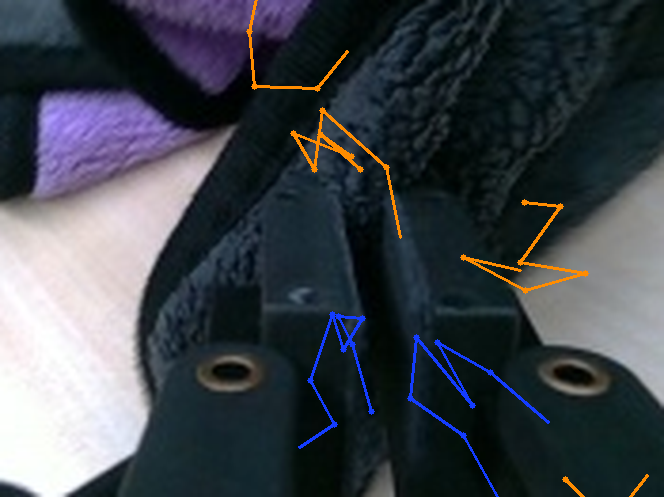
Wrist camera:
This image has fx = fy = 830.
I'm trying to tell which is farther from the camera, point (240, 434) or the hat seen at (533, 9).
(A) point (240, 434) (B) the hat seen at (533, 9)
B
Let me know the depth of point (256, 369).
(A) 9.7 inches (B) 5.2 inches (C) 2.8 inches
C
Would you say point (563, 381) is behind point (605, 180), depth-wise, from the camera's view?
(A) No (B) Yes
A
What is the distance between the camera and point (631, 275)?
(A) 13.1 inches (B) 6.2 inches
B
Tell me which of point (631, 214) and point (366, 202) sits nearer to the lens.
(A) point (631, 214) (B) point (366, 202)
B
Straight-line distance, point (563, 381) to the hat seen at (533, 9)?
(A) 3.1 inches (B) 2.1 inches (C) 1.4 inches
B
